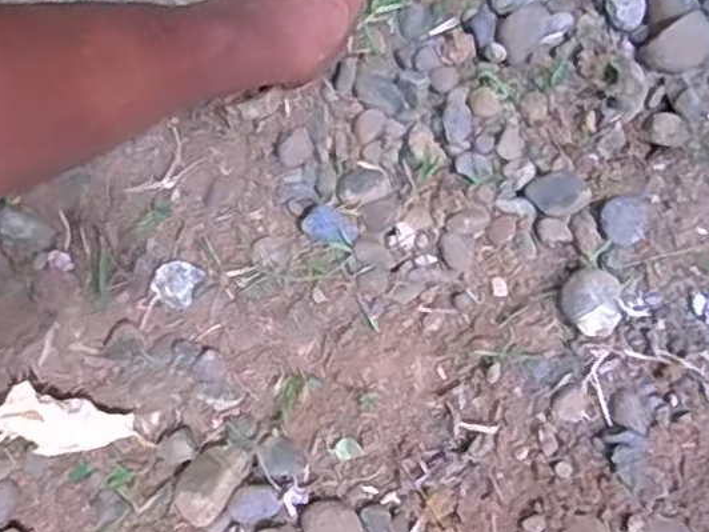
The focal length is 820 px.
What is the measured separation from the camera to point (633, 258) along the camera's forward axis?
55.6 centimetres

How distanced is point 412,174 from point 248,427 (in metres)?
0.201

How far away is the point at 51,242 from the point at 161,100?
185 millimetres

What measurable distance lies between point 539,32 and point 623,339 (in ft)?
0.761

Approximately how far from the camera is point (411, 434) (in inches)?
20.18

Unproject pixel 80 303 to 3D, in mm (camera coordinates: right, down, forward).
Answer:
(-178, 24, 533)

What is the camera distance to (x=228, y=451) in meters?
0.495

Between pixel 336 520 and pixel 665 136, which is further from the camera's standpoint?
pixel 665 136

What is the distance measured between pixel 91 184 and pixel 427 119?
240mm

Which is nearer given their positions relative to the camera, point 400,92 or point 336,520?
point 336,520

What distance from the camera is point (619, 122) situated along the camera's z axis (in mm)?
580

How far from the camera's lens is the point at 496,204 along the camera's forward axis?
0.566 m

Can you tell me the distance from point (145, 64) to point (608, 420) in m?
0.346

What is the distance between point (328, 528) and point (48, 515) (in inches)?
6.60

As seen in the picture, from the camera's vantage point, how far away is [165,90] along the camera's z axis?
0.404 meters

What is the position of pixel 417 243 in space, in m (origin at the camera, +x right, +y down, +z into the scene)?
(0.043, -0.015, 0.554)

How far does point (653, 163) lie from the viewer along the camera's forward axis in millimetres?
583

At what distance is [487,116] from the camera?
1.897ft

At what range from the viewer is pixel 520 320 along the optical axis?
540 mm

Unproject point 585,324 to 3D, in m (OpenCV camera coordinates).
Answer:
(0.148, 0.038, 0.529)

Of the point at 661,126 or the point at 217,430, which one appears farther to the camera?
the point at 661,126
